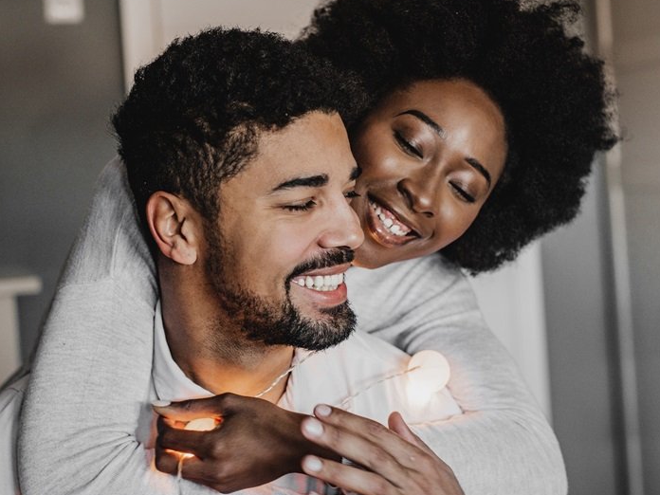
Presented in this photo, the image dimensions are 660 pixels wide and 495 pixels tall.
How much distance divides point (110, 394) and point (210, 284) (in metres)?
0.20

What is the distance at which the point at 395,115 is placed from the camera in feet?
4.99

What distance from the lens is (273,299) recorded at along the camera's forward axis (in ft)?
3.97

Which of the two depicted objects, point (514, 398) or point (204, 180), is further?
point (514, 398)

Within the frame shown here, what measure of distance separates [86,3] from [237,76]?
5.74ft

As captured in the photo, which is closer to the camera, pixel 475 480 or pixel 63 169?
pixel 475 480

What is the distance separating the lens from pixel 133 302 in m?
1.28

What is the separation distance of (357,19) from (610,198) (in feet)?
5.82

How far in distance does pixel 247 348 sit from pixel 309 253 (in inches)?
7.8

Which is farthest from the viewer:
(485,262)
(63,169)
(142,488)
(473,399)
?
(63,169)

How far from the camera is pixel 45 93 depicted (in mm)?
2733

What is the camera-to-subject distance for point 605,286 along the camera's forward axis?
10.7 feet

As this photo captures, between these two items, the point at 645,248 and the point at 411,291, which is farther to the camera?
the point at 645,248

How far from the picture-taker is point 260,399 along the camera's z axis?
1.16m

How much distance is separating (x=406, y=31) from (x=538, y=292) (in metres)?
1.72

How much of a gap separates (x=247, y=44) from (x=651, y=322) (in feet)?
7.24

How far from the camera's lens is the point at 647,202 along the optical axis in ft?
9.77

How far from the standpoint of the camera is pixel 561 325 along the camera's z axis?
3.24m

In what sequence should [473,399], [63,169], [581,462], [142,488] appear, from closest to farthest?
[142,488] → [473,399] → [63,169] → [581,462]

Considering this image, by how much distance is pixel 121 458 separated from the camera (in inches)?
45.4

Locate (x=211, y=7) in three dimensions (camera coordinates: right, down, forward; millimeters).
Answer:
(-371, -758, 2846)

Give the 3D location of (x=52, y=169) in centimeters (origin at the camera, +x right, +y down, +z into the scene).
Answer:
(-85, -24, 276)

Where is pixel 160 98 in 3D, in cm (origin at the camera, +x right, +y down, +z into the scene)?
(-23, -20, 123)
